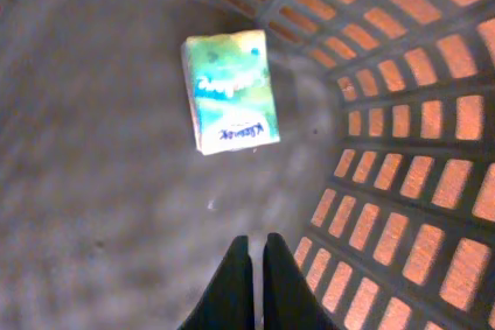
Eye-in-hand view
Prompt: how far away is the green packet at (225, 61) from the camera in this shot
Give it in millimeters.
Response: 229 millimeters

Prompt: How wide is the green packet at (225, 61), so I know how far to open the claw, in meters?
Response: 0.050 meters

